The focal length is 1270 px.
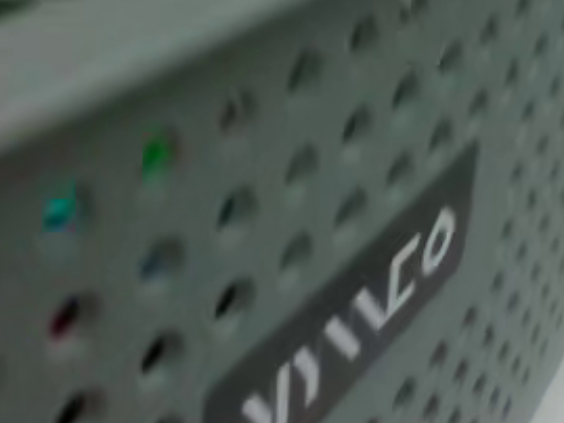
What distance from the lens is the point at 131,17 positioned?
86 millimetres

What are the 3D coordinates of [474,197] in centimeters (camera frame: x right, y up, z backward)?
(2.6, 0.2, -16.8)

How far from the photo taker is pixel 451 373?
18.9 cm

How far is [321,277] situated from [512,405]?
11.5 centimetres

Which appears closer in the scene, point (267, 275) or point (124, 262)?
point (124, 262)

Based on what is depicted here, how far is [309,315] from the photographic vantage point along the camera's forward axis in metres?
0.135

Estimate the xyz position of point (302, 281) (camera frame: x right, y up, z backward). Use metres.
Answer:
(0.002, -0.007, -0.131)

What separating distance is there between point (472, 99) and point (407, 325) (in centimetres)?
3.0

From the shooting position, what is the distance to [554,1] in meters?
0.170

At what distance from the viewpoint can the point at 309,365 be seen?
0.140 m

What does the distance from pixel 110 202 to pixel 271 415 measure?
4.6 centimetres

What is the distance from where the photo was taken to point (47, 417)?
10.3cm

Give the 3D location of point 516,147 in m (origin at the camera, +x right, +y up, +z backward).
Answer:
(0.033, 0.009, -0.179)

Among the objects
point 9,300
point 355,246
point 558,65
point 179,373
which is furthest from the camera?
point 558,65

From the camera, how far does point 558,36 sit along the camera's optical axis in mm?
178

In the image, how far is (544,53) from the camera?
0.573ft

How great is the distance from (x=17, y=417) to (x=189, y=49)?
0.110 feet

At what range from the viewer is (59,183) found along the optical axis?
9.3cm

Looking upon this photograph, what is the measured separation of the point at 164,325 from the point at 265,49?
0.084 feet

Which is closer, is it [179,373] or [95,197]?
[95,197]

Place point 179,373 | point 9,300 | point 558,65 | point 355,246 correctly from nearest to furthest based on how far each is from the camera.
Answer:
point 9,300, point 179,373, point 355,246, point 558,65
